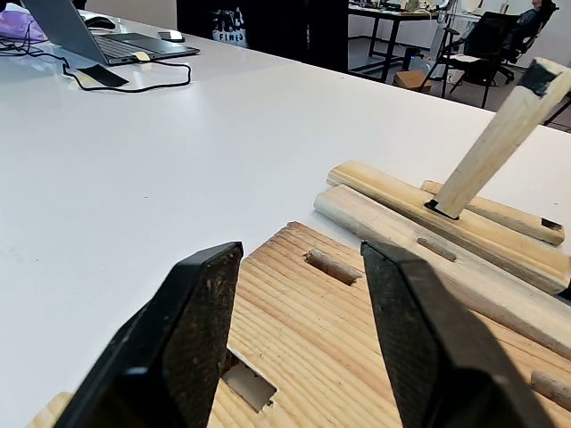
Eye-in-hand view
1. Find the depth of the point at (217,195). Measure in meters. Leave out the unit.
0.261
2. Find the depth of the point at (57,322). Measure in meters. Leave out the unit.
0.160
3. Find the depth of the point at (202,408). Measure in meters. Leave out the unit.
0.067
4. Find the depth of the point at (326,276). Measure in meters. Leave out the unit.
0.175
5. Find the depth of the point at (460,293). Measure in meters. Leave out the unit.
0.183
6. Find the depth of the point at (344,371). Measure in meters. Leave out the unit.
0.131
